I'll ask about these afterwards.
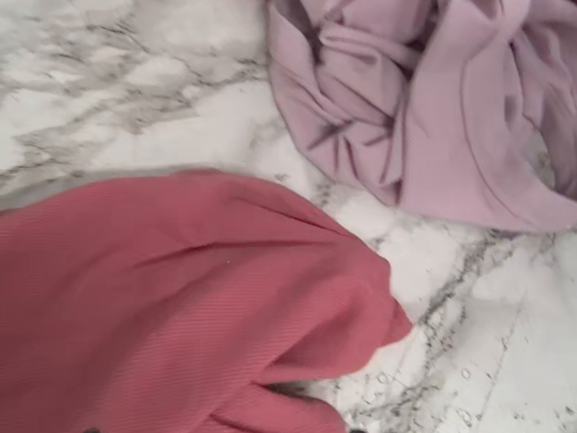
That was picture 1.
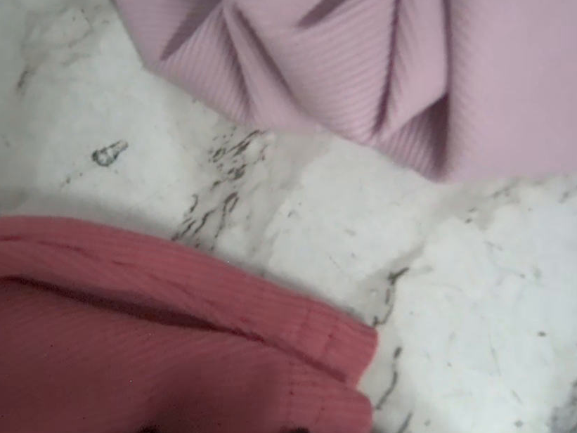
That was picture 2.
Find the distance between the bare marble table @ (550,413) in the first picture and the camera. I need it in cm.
30.7

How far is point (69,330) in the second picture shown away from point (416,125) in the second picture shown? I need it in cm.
8.3

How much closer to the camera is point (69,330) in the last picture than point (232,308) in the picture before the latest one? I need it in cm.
14.6

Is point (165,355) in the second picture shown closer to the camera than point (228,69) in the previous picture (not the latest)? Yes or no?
yes

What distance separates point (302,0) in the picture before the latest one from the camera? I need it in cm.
31.9

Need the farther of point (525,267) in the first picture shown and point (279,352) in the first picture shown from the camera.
point (525,267) in the first picture shown

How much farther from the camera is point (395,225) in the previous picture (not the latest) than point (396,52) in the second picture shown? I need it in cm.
23.3

